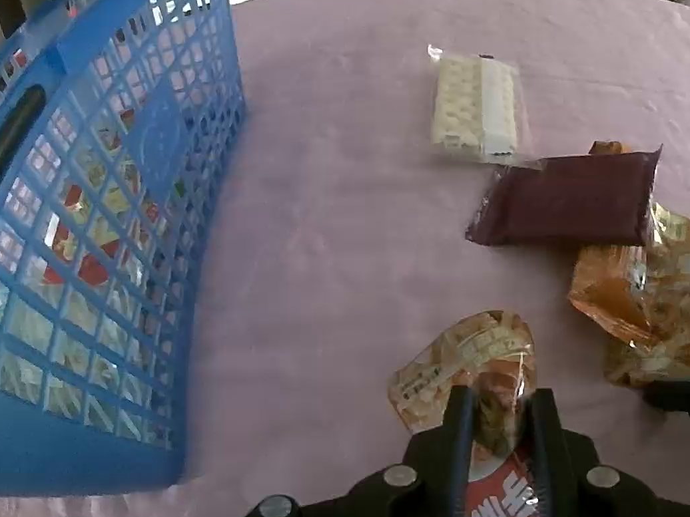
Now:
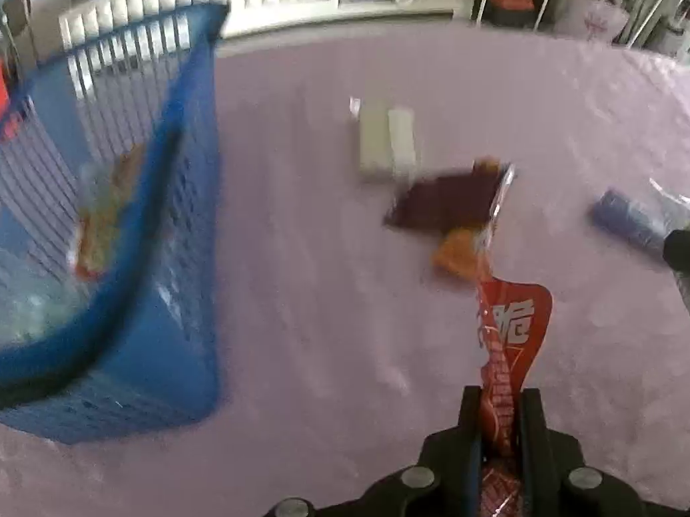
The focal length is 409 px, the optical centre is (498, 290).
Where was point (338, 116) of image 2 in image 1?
[411, 66]
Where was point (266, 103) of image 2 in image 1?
[322, 46]
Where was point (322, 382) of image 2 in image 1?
[322, 475]
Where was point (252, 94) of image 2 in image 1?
[307, 36]
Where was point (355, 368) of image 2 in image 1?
[373, 464]
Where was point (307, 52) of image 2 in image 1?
out of view
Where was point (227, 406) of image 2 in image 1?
[195, 478]
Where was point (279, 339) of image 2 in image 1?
[271, 396]
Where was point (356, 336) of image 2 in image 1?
[383, 412]
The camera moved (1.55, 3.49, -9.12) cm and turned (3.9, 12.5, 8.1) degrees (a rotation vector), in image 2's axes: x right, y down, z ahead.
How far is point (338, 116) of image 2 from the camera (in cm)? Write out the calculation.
Same point in image 1: (411, 66)
Lens distortion: too large to triangulate
Estimated depth ≈ 31.0 cm
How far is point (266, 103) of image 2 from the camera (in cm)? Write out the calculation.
Same point in image 1: (322, 46)
Lens distortion: too large to triangulate
Estimated depth ≈ 30.0 cm
